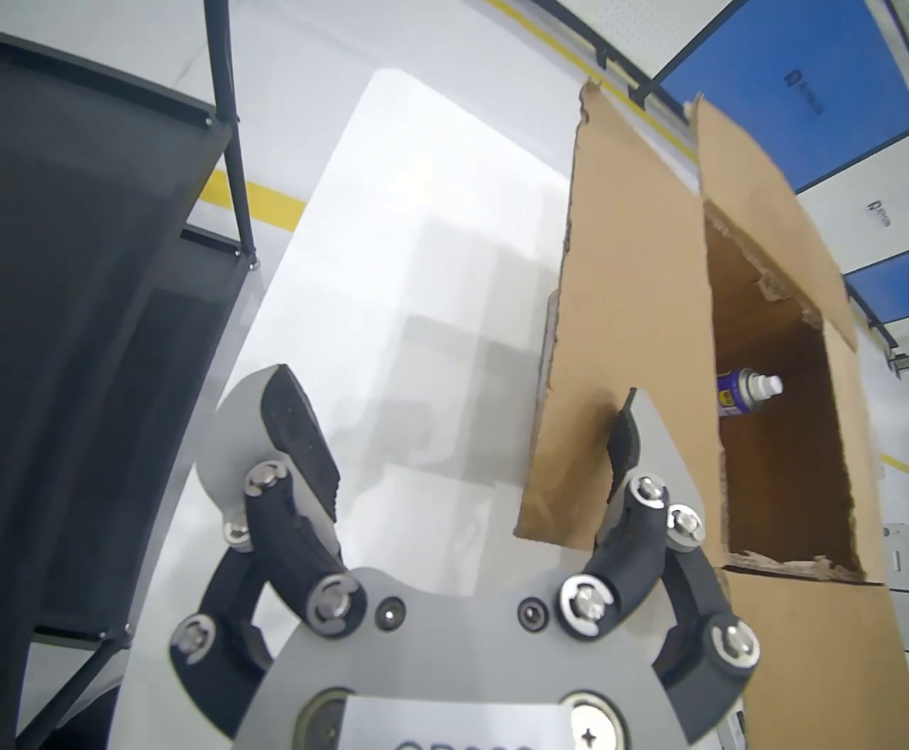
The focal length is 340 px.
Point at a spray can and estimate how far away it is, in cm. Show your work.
Location: (748, 390)
Edge pixels: (745, 369), (752, 411)
Apparent size = √((752 - 745)² + (411 - 369)²) = 43 px
Actual size ≈ 4.0 cm
Distance from the camera = focal length · actual size / apparent size = 340 · 4.0 / 43 = 31.6 cm
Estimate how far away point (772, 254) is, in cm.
25.8
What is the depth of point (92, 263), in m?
0.342
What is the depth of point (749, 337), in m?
0.334
